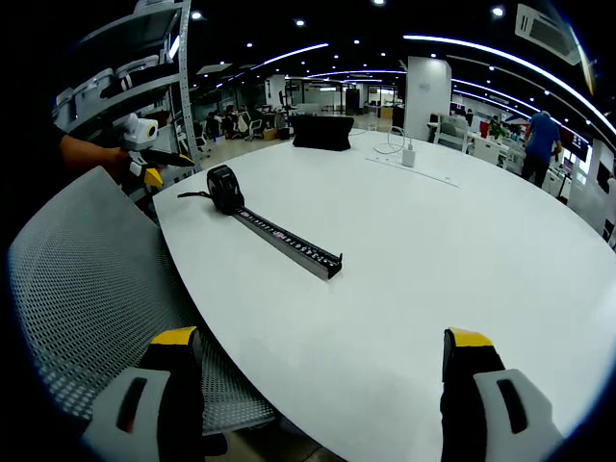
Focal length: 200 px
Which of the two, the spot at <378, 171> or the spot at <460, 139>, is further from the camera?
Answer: The spot at <460, 139>
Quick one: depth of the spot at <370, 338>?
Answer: 17.1 cm
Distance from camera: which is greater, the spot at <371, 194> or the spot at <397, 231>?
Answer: The spot at <371, 194>
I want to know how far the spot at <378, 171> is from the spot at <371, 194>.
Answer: 15.1 cm
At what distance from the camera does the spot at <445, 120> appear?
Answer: 223.5 cm
